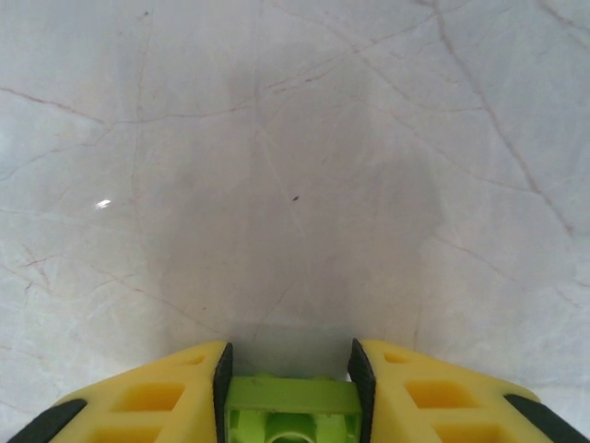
Range to the spot at pixel (310, 121)?
(A) 0.036 metres
(B) 0.076 metres
(C) 0.052 metres
B
What's the distance to the spot at pixel (560, 404) from the camera position?
(A) 0.053 metres
(B) 0.097 metres
(C) 0.175 metres
B
Find the depth of the lime brick at (293, 406).
(A) 0.078 metres
(B) 0.167 metres
A
If you stretched a string from the spot at pixel (457, 397) straight to the lime brick at (293, 406), how long would it be?
(A) 0.033 metres
(B) 0.016 metres
(C) 0.136 metres
(D) 0.067 metres
A
Between the spot at pixel (457, 397) and the spot at pixel (466, 336), which is further from where the shot was taken?
(A) the spot at pixel (457, 397)
(B) the spot at pixel (466, 336)
B
How far off is the spot at pixel (41, 169) from whoever took this picture?
(A) 0.080 metres
(B) 0.129 metres
A
From this vantage point, how far off is the spot at pixel (536, 54)?
(A) 0.034 metres
(B) 0.071 metres
B
How much distance separates the camera from the spot at pixel (305, 242)?
(A) 0.029 metres
(B) 0.084 metres
(C) 0.049 metres
B
